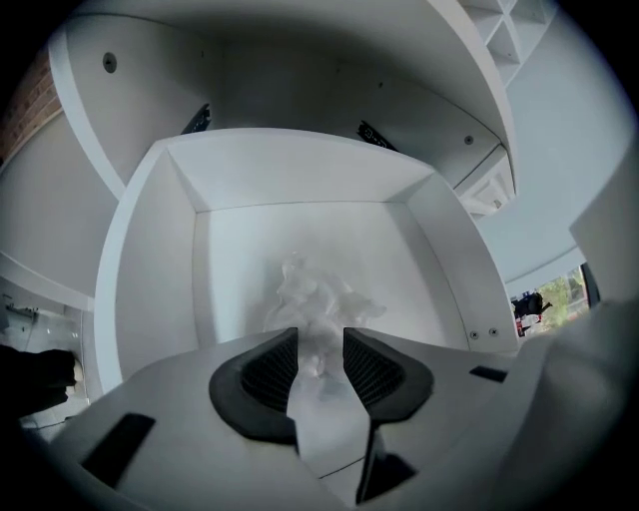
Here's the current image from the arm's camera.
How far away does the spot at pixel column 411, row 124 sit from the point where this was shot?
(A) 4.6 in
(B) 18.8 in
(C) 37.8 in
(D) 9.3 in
D
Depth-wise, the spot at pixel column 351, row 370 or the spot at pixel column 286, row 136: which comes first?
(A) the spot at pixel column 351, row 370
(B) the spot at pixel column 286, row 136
A
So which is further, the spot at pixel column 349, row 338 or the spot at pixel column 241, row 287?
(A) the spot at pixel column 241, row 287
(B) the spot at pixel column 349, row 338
A
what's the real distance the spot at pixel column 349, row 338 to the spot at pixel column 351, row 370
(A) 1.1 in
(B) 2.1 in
A
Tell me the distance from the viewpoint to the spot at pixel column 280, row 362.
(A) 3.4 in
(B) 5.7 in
A
